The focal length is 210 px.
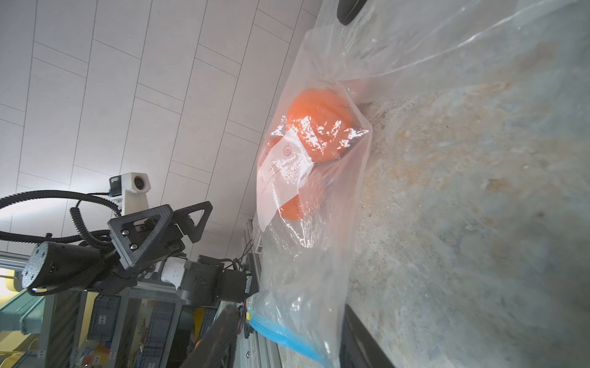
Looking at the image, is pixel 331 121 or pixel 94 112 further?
pixel 94 112

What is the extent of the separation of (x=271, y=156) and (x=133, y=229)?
0.708ft

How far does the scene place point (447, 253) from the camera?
122 millimetres

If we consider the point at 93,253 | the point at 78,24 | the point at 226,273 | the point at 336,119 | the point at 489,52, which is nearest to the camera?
the point at 489,52

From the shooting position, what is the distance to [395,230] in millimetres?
159

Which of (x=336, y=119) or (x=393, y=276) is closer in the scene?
(x=393, y=276)

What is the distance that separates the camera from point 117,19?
0.56 metres

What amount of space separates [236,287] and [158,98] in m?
0.56

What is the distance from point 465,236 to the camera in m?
0.12

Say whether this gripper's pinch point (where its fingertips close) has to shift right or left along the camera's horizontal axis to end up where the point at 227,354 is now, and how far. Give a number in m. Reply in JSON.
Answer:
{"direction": "left", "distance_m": 0.024}

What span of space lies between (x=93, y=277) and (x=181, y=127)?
459 mm

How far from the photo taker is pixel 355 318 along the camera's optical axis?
8.1 centimetres

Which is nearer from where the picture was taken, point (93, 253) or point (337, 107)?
point (337, 107)

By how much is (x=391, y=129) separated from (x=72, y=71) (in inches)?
32.24

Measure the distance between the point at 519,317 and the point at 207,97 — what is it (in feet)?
2.41

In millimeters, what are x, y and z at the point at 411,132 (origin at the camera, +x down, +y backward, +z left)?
(-44, -169, -101)

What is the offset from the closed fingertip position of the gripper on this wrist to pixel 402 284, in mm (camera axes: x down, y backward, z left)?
(9, -47, -78)

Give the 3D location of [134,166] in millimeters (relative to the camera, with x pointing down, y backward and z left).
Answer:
(-71, -649, 486)

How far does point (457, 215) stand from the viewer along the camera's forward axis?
4.80 inches

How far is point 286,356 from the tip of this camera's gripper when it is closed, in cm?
21.8

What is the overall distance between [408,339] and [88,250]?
0.42m

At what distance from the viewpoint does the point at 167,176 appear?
67.6cm

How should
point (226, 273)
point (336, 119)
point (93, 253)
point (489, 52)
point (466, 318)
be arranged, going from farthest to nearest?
point (226, 273)
point (93, 253)
point (336, 119)
point (489, 52)
point (466, 318)

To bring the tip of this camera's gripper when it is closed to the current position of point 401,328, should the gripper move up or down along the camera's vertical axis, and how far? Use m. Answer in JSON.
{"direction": "down", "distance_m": 0.034}

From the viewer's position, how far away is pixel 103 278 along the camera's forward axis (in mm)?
327

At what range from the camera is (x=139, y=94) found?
0.61 metres

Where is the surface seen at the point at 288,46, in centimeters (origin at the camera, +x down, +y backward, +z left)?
(-42.9, -65.7, 0.0)
